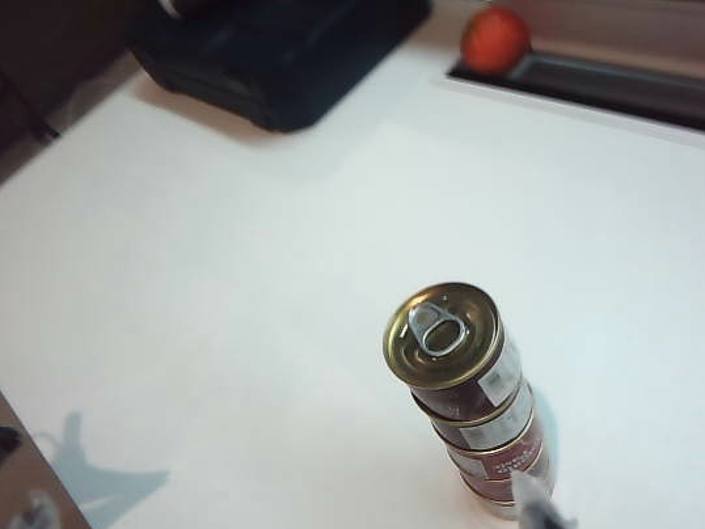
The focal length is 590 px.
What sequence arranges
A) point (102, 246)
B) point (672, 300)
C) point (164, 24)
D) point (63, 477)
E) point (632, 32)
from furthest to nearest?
point (164, 24) > point (102, 246) > point (632, 32) > point (63, 477) > point (672, 300)

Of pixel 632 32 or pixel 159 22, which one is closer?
pixel 632 32

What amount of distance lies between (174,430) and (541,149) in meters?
0.42

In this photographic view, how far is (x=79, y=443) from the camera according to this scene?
0.53 m

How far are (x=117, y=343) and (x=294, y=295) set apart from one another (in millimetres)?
192

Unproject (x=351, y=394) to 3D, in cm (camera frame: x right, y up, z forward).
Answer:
(-0.1, -10.3, 46.8)

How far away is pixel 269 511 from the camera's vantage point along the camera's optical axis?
16.90 inches

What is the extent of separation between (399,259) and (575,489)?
0.795 feet

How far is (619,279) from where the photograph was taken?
456mm

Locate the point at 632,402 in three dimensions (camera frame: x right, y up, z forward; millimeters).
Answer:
(184, -91, 395)

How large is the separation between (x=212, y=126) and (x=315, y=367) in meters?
0.43

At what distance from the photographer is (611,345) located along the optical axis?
0.42 m

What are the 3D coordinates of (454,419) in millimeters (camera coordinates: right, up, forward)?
(47, -71, 273)

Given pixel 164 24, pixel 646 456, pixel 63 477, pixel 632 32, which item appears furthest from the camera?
pixel 164 24

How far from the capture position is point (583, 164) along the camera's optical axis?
21.27 inches

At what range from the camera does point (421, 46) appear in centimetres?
74.9

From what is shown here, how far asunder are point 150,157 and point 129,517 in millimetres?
489

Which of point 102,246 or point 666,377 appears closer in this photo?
point 666,377

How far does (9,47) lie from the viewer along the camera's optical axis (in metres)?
2.42

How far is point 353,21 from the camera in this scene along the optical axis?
0.69 meters

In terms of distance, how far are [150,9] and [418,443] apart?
2.483 feet

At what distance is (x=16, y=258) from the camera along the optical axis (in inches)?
29.65

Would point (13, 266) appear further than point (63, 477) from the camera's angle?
Yes
